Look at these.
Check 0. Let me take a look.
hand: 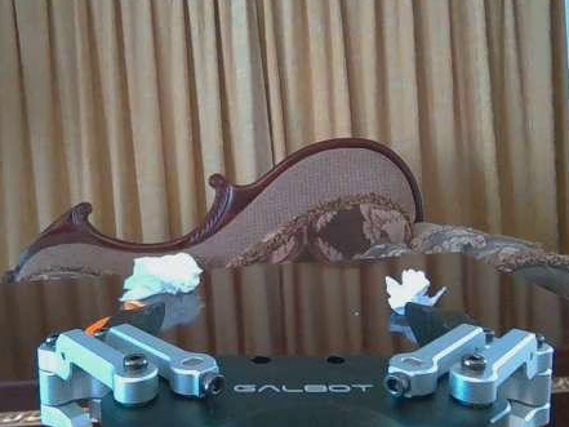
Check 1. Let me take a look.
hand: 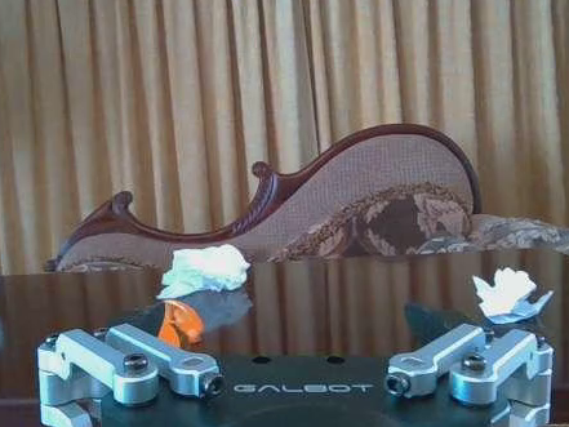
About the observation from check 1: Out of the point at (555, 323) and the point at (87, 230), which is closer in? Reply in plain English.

Measured from the camera, the closer of the point at (555, 323) and the point at (87, 230) is the point at (555, 323).

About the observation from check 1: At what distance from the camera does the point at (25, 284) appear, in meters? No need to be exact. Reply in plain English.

Looking through the camera, the point at (25, 284) is about 0.7 m away.

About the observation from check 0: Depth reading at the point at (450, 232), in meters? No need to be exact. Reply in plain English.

The point at (450, 232) has a depth from the camera of 1.7 m.

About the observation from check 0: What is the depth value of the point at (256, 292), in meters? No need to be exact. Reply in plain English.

Relative to the camera, the point at (256, 292) sits at a depth of 0.7 m.

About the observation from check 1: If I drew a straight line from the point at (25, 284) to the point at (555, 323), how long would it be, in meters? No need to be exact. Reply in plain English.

The straight-line distance between the point at (25, 284) and the point at (555, 323) is 0.7 m.

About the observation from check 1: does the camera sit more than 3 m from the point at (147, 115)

nope

